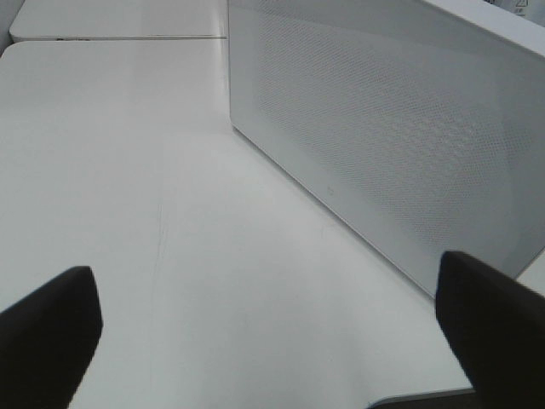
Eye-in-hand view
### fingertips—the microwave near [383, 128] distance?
Approximately 0.249 meters

